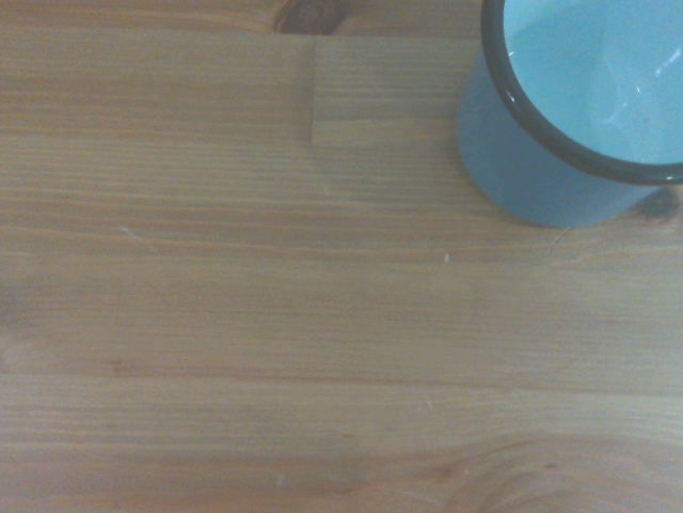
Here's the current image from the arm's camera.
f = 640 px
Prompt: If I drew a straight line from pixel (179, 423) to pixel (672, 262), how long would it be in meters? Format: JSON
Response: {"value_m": 0.194}

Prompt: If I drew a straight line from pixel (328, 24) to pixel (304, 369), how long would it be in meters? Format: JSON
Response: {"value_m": 0.138}

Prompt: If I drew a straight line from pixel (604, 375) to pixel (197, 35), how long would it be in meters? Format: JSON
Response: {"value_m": 0.205}

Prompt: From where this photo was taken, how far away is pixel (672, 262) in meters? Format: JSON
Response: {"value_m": 0.246}

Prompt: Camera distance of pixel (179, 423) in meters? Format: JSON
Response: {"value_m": 0.239}

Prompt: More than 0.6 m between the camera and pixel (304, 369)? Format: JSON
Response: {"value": false}

